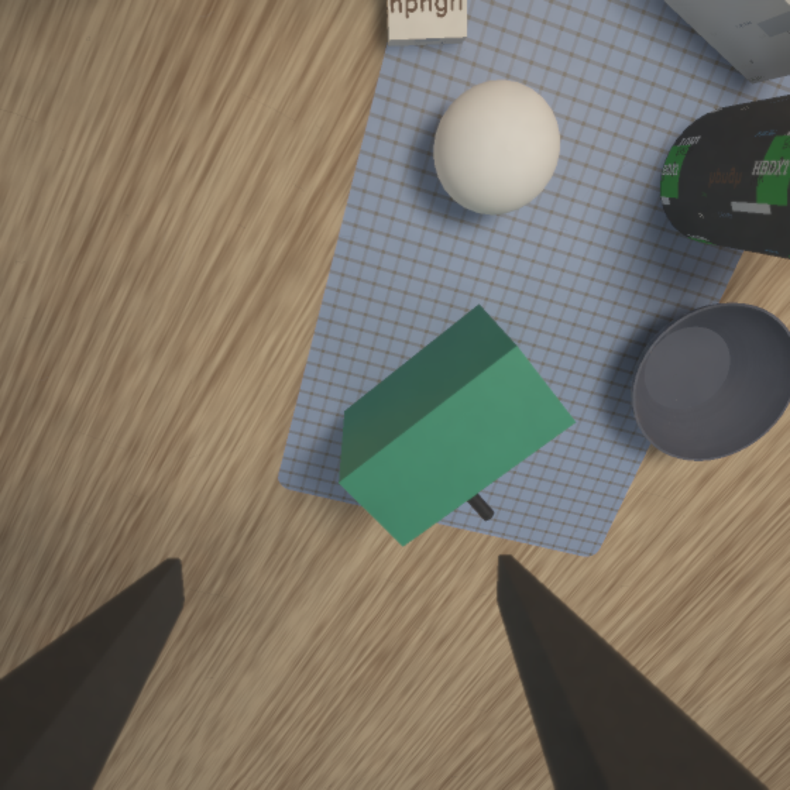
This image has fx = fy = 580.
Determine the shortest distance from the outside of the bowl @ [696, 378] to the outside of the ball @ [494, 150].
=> 0.10 meters
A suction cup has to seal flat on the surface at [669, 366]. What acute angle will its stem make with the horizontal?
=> 90°
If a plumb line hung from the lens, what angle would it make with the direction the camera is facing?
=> 21°
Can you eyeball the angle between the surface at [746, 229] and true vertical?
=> 0°
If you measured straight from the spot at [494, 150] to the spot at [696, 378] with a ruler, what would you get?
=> 0.19 meters
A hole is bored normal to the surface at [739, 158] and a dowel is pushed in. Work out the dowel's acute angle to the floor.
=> 0°
